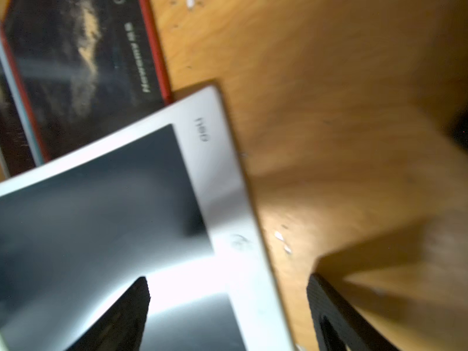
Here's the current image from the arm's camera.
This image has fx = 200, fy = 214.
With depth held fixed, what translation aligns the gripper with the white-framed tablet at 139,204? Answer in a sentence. The planar move that aligns the end effector with the white-framed tablet at 139,204 is 5.3 centimeters to the left and 1.6 centimeters up.
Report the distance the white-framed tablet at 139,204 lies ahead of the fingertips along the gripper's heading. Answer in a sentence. The forward offset of the white-framed tablet at 139,204 from the gripper's fingertips along the gripper's pointing direction is 4.3 centimeters.
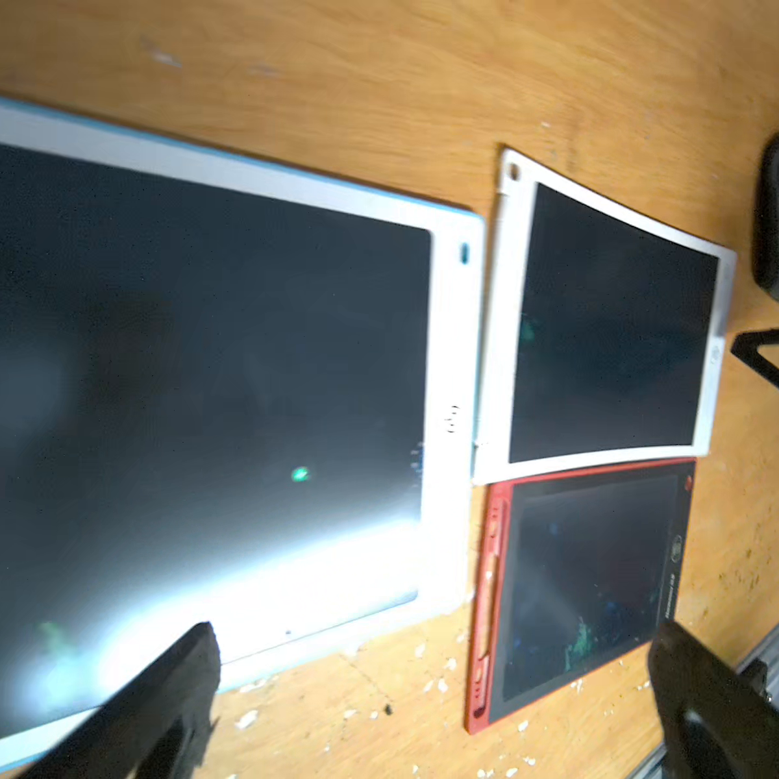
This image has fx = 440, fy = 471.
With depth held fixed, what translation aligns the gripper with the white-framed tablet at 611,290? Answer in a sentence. The planar move that aligns the end effector with the white-framed tablet at 611,290 is 11.8 centimeters to the right and 1.8 centimeters up.
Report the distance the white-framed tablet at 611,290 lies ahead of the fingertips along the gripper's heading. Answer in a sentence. The forward offset of the white-framed tablet at 611,290 from the gripper's fingertips along the gripper's pointing direction is 21.2 centimeters.
